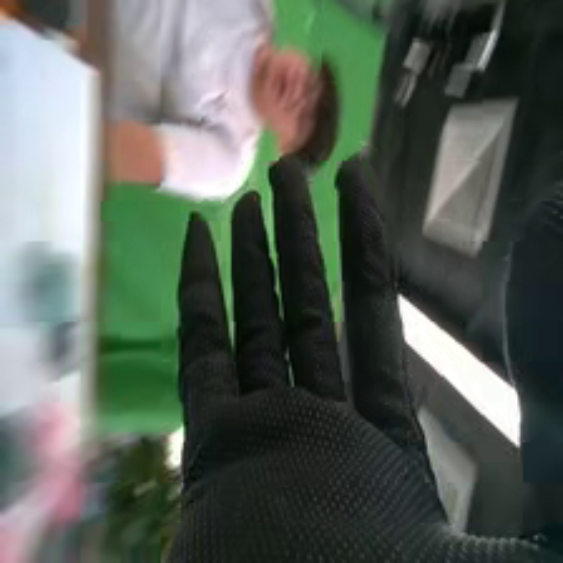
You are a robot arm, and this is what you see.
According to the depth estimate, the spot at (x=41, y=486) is 29.0 cm from the camera.
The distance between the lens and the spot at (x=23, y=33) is 21.9 cm.
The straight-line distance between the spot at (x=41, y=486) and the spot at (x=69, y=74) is 24.0 cm.
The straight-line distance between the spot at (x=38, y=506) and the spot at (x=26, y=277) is 14.5 cm.
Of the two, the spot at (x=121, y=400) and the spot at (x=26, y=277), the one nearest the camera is the spot at (x=26, y=277).
